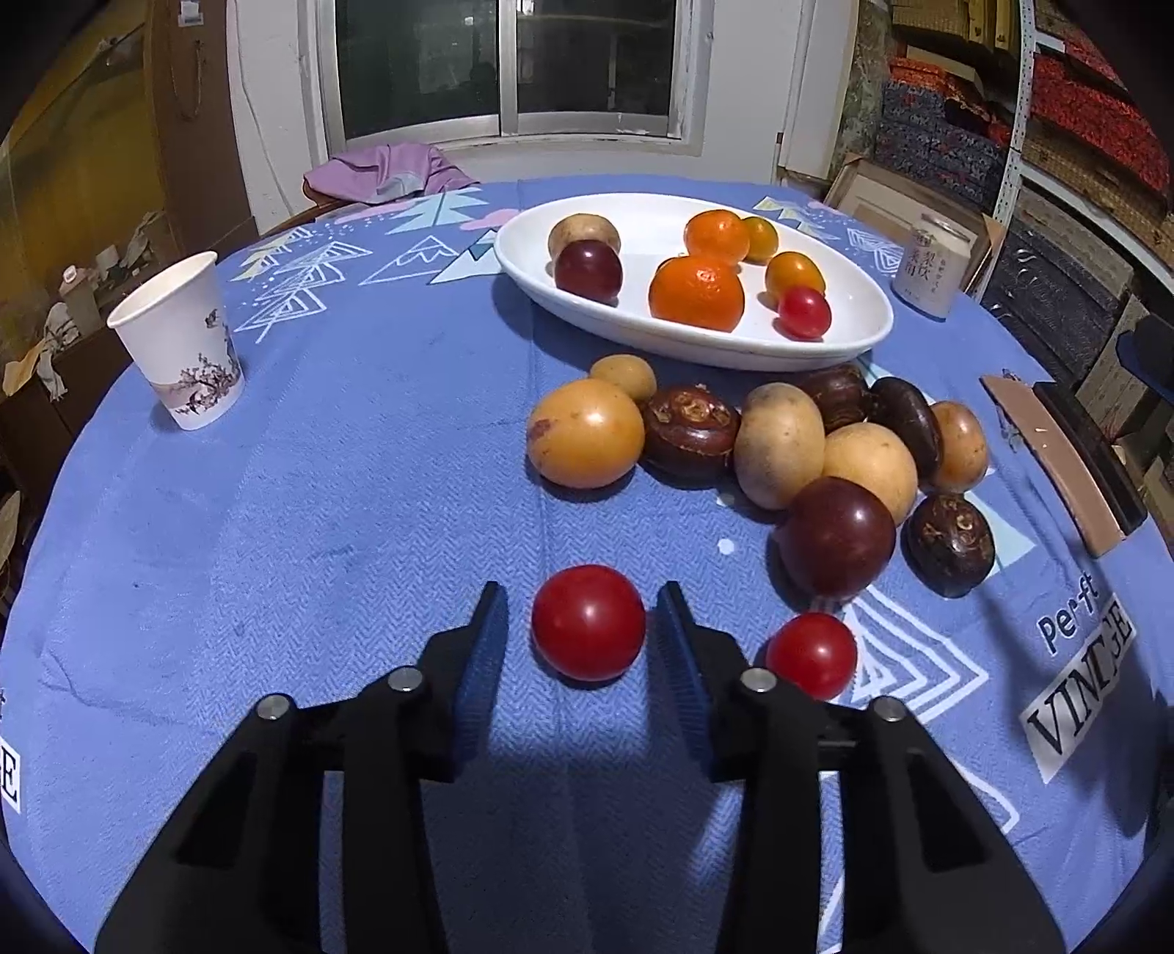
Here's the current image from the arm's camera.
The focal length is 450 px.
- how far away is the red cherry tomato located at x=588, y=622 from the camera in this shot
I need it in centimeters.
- 10.5 cm
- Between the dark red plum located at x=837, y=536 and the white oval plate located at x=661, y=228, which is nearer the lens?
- The dark red plum
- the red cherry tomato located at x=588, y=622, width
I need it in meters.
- 0.029 m
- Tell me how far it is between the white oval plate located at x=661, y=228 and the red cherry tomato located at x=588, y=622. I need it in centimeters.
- 33.5 cm
